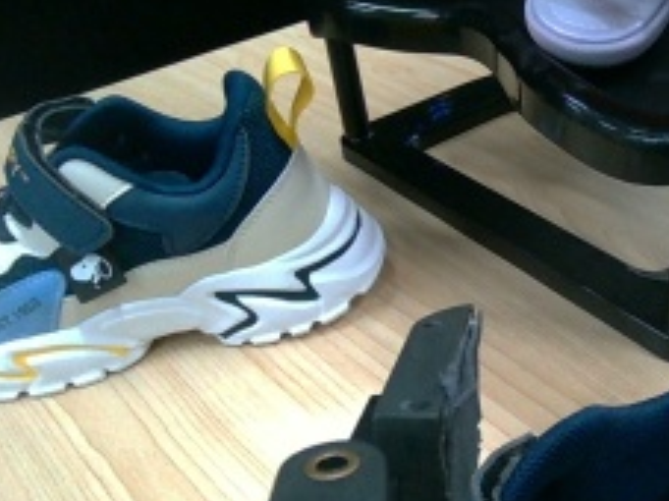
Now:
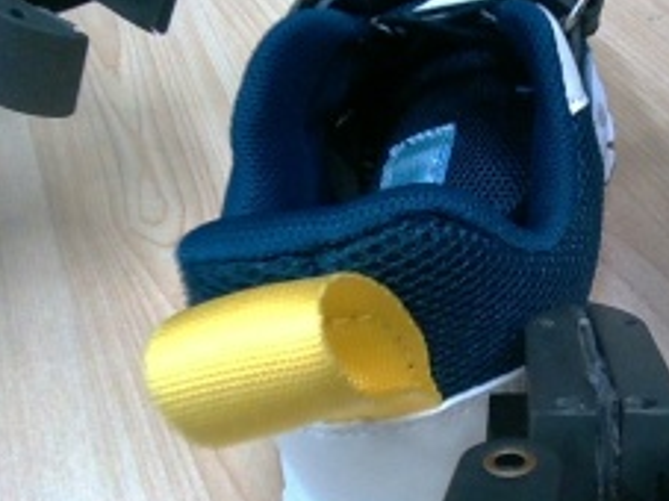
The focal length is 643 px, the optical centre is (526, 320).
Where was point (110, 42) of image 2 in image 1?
out of view
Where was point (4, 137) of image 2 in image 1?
out of view
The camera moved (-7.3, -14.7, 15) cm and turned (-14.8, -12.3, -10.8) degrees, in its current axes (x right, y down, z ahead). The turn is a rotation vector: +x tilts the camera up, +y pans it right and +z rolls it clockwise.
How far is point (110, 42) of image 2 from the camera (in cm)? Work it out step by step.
In image 1: out of view, so can't triangulate
Depth ~ 29.1 cm
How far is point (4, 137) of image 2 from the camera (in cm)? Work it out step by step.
In image 1: out of view, so can't triangulate
Depth ~ 26.1 cm
